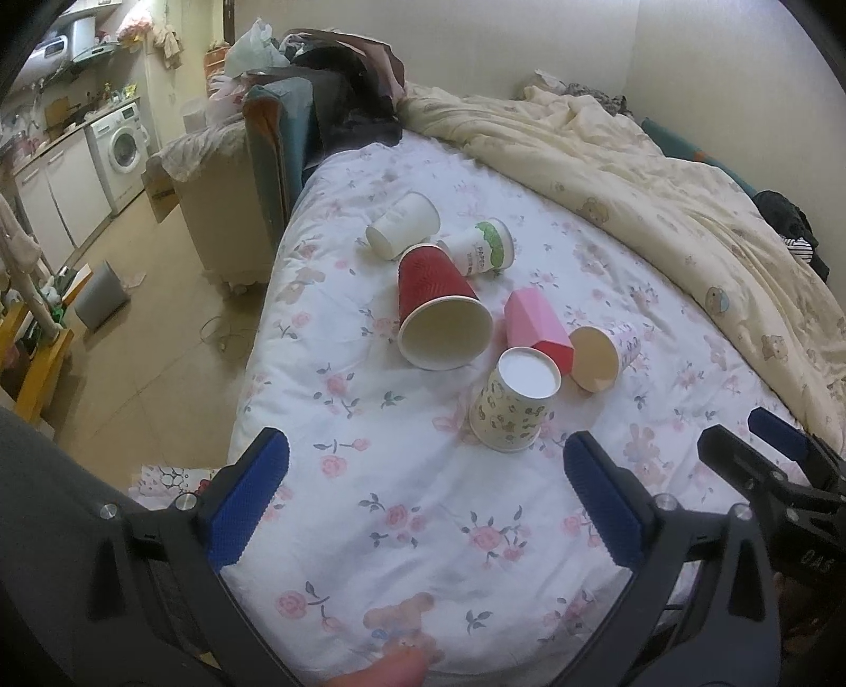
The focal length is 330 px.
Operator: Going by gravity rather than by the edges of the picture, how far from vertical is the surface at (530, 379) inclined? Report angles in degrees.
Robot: ~84°
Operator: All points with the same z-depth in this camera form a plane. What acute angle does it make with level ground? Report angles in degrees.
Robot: ~40°
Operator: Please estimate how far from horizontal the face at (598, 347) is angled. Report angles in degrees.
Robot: ~86°
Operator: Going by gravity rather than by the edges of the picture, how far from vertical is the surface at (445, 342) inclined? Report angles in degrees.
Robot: ~12°
